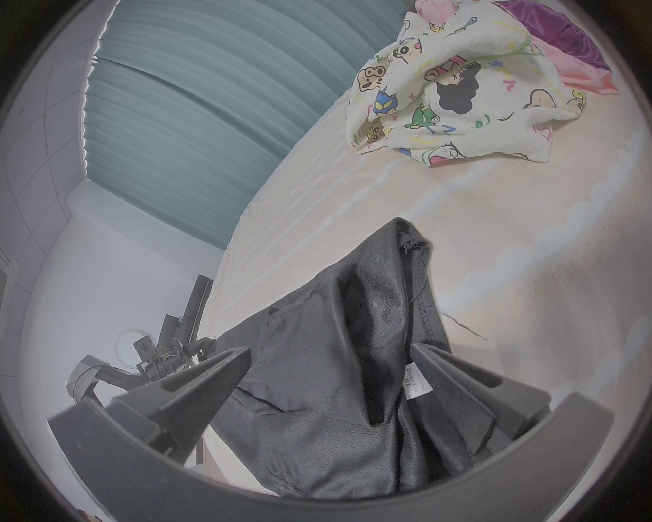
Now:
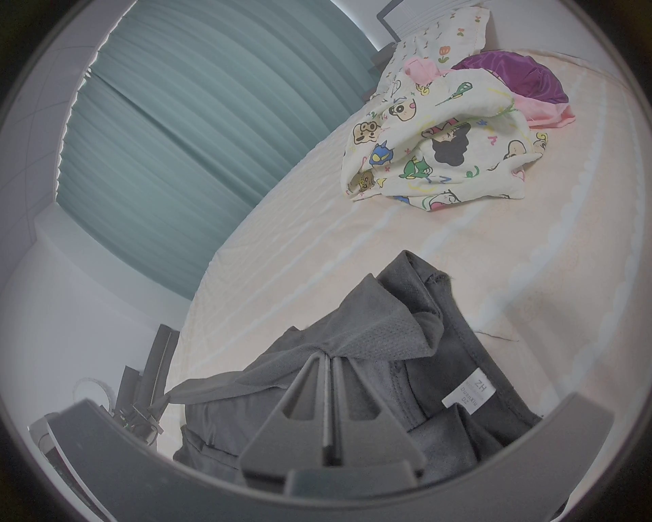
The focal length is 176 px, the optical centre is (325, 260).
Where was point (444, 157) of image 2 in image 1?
[450, 103]
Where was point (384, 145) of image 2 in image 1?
[384, 91]
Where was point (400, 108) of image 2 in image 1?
[405, 49]
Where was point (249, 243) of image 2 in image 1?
[273, 197]
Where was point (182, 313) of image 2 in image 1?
[217, 264]
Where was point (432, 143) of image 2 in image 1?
[436, 86]
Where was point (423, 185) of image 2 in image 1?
[425, 136]
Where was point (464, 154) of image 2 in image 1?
[472, 100]
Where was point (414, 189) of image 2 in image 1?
[414, 140]
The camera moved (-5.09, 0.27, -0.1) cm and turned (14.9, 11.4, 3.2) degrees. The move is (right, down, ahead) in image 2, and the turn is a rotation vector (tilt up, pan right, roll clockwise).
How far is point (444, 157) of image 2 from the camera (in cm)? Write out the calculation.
Match in image 1: (450, 103)
Lens distortion: too large to triangulate
Depth ≈ 14.6 cm
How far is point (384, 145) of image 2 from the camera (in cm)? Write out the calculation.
Match in image 1: (384, 91)
Lens distortion: too large to triangulate
Depth ≈ 18.6 cm
